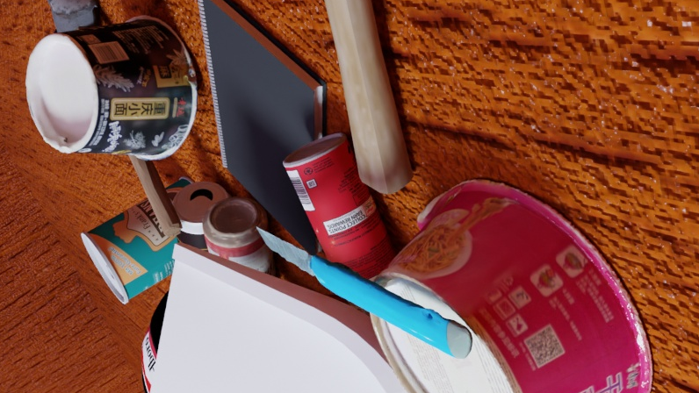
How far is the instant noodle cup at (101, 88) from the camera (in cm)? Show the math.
Opposite edges: (25, 86), (197, 86)
True size ≈ 16.2 cm
Size in the image = 197 - 25 = 172 px
Focal length ≈ 810 px
Depth = focal length * true size / size in the image = 810 * 16.2 / 172 = 76.3 cm
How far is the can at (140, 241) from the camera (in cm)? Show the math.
Opposite edges: (82, 241), (191, 181)
True size ≈ 15.4 cm
Size in the image = sqrt((191 - 82)^2 + (241 - 181)^2) = 124 px
Depth = focal length * true size / size in the image = 810 * 15.4 / 124 = 100.6 cm
